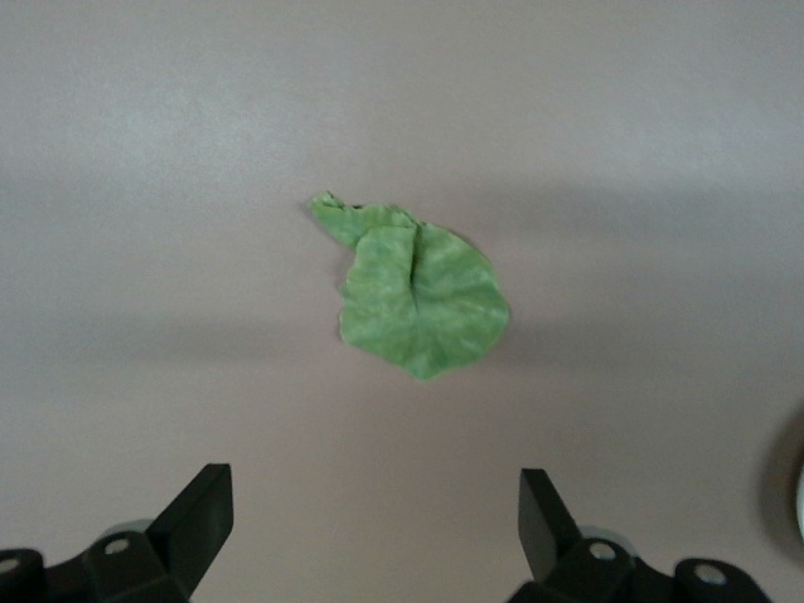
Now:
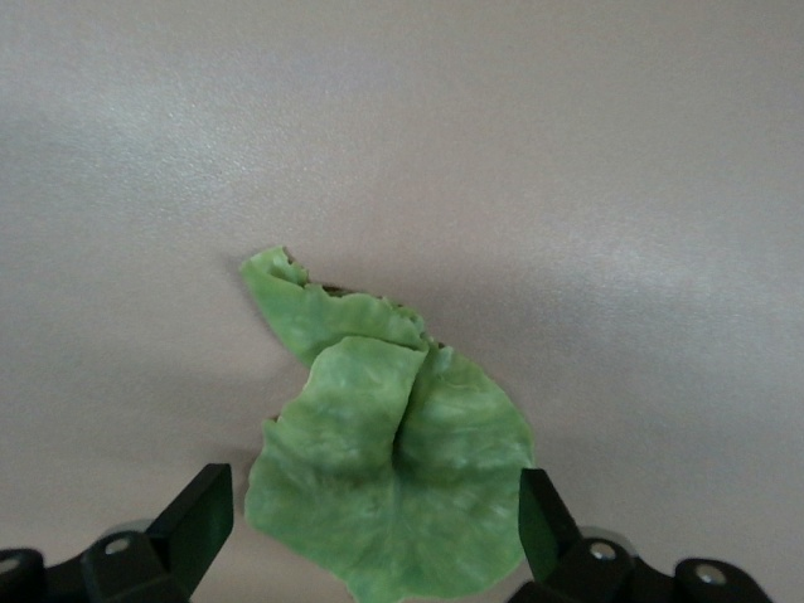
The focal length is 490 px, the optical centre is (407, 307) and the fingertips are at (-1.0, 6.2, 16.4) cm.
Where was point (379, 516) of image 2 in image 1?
[412, 323]
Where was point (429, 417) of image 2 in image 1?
[425, 263]
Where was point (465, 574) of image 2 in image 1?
[468, 348]
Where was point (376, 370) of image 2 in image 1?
[390, 243]
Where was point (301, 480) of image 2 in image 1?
[366, 312]
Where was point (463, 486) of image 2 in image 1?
[455, 298]
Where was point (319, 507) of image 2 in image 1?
[379, 325]
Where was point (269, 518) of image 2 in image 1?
[354, 336]
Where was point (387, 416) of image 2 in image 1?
[401, 266]
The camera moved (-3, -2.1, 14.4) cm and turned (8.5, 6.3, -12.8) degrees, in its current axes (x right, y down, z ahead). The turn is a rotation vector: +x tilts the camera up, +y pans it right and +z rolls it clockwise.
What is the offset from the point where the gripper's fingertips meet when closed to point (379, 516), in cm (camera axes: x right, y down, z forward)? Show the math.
Same point in image 1: (412, 323)
Lens distortion: small
Corrected for the turn = (412, 323) rotated by (-8.5, -6.3, 12.8) degrees = (346, 391)
Shift in y = 391 - 516 = -125 px
Pixels from centre = 391 - 307 = 84 px
Depth = (focal length * move down - pixels from centre * move ahead) / shift = (490 * (-2.1) - 84 * 14.4) / (-125) = (-1029 - 1209.6) / (-125) = -2238.6 / (-125) = 17.9 cm
Right of the camera = (x - centre x) * depth / focal length = (379 - 407) * 17.9 / 490 = -1.0 cm
Down from the camera = (y - centre y) * depth / focal length = (516 - 307) * 17.9 / 490 = 7.6 cm
Offset = (right, down, depth) - fingertips = (-1.0, 7.6, 17.9) - (-1.0, 6.2, 16.4) = (0.0, 1.4, 1.5) cm
Would the fingertips close on that exact spot? maybe
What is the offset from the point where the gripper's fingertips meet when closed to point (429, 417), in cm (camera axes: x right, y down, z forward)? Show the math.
Same point in image 1: (425, 263)
Lens distortion: small
Corrected for the turn = (425, 263) rotated by (-8.5, -6.3, 12.8) degrees = (373, 334)
Shift in y = 334 - 417 = -83 px
Pixels from centre = 334 - 307 = 27 px
Depth = (focal length * move down - pixels from centre * move ahead) / shift = (490 * (-2.1) - 27 * 14.4) / (-83) = (-1029 - 388.8) / (-83) = -1417.8 / (-83) = 17.1 cm
Right of the camera = (x - centre x) * depth / focal length = (429 - 407) * 17.1 / 490 = 0.8 cm
Down from the camera = (y - centre y) * depth / focal length = (417 - 307) * 17.1 / 490 = 3.8 cm
Offset = (right, down, depth) - fingertips = (0.8, 3.8, 17.1) - (-1.0, 6.2, 16.4) = (1.8, -2.4, 0.7) cm
Would the fingertips close on that exact spot? no
